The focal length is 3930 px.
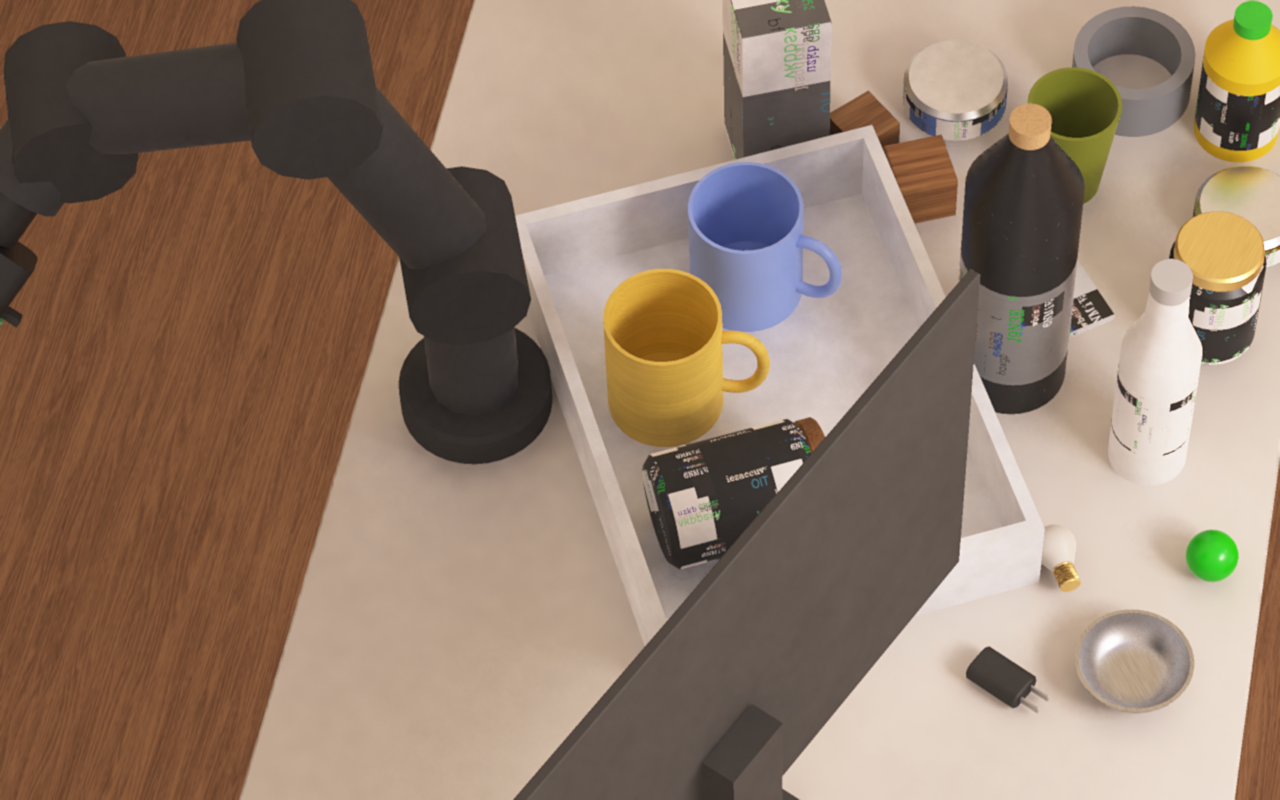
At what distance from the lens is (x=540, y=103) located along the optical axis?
3.243 m

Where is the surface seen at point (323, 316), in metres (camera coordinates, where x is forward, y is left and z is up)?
(4.235, 0.341, 0.090)

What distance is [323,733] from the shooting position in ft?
9.545

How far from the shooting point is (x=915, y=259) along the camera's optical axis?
10.001 feet

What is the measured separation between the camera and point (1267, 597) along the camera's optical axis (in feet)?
13.129

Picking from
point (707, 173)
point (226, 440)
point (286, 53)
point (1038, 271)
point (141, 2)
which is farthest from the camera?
point (141, 2)

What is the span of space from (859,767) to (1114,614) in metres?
0.224

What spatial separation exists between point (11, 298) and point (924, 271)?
2.294 feet

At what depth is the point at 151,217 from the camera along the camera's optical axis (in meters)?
4.318

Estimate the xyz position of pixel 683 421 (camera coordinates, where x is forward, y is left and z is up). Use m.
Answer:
(3.017, -0.033, -0.017)

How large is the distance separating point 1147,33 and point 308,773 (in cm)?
94.0

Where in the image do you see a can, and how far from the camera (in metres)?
(955, 90), 3.194 metres

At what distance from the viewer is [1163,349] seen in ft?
9.455

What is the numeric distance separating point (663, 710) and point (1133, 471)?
0.672 meters

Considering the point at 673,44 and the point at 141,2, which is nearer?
the point at 673,44

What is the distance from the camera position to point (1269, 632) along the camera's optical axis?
3.978 meters

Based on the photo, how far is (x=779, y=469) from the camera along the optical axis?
292.4cm

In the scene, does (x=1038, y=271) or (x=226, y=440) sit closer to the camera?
(x=1038, y=271)

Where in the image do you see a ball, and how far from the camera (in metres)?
[1212,555], 2.932 metres
